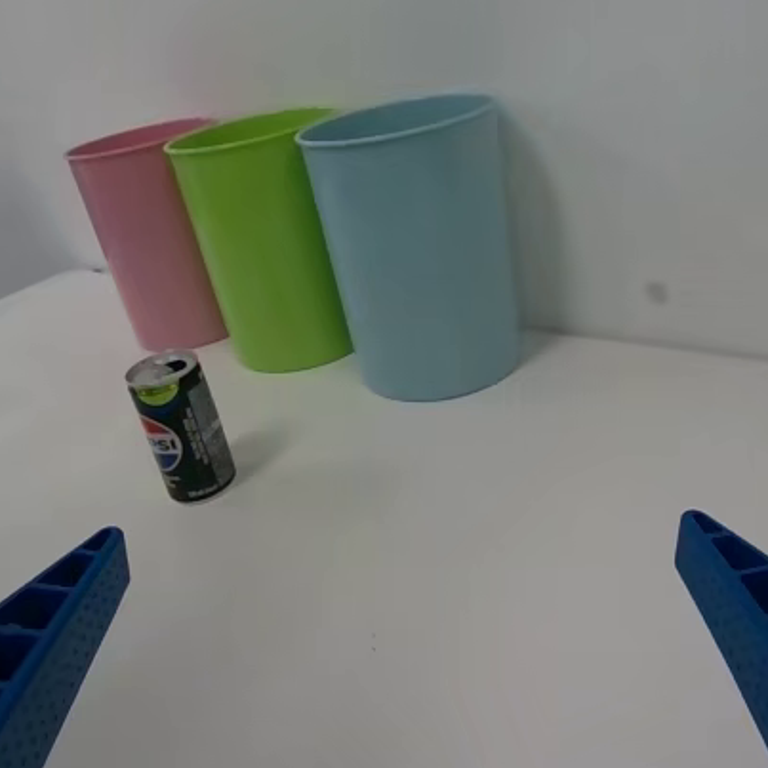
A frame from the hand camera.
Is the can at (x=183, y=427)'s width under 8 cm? yes
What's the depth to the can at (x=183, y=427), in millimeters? 524 mm
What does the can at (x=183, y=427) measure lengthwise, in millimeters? 113 mm
